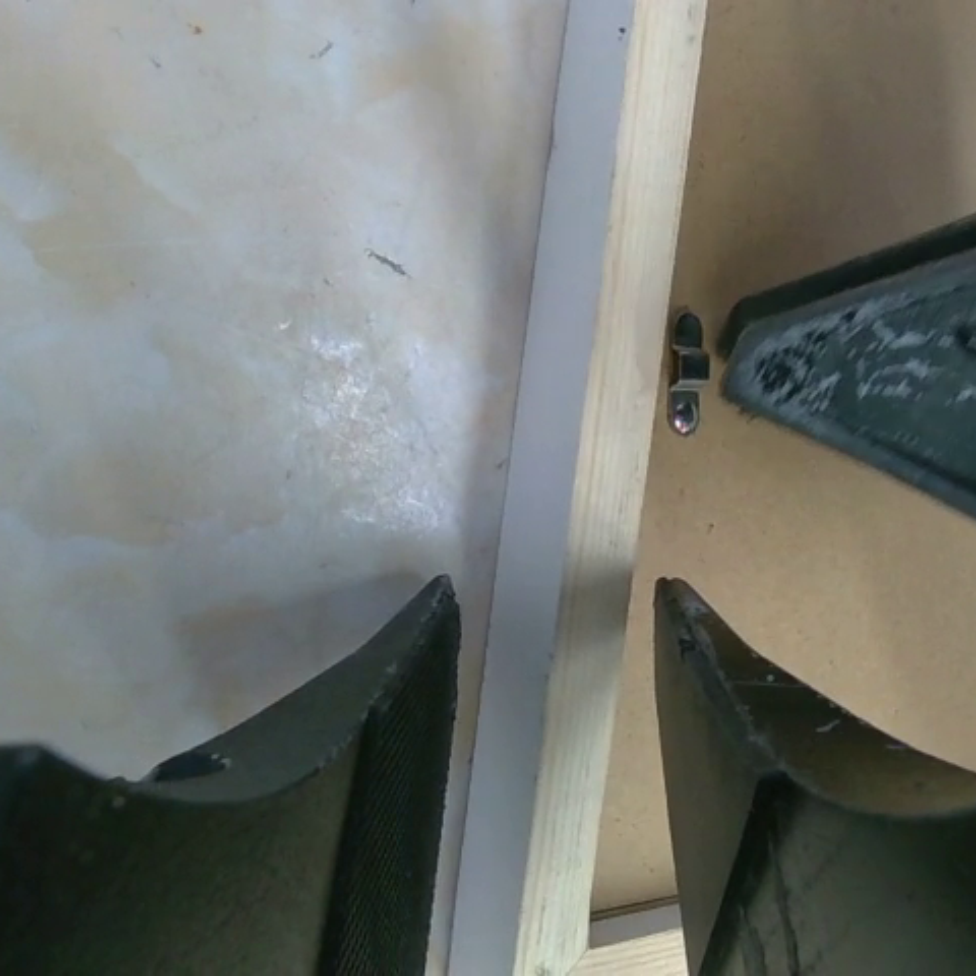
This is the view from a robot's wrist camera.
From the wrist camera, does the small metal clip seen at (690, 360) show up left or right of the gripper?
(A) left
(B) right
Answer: B
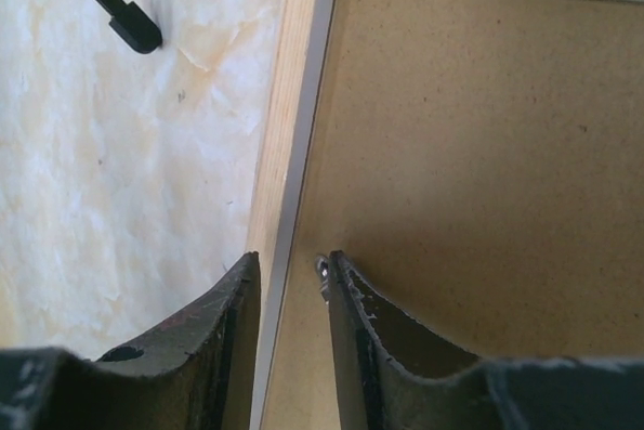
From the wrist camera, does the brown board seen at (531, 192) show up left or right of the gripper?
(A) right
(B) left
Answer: A
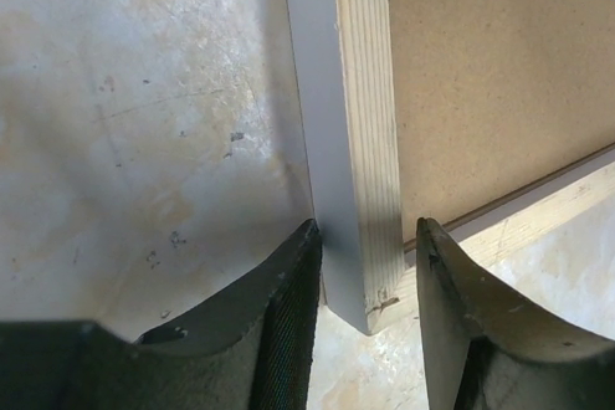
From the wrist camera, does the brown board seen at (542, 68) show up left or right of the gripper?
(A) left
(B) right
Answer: B
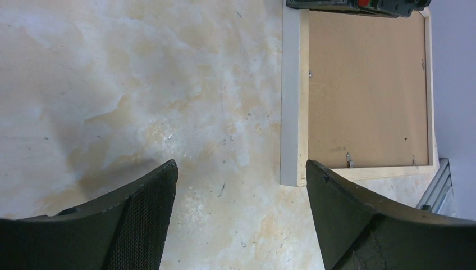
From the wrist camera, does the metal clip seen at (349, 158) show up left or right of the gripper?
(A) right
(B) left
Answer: A
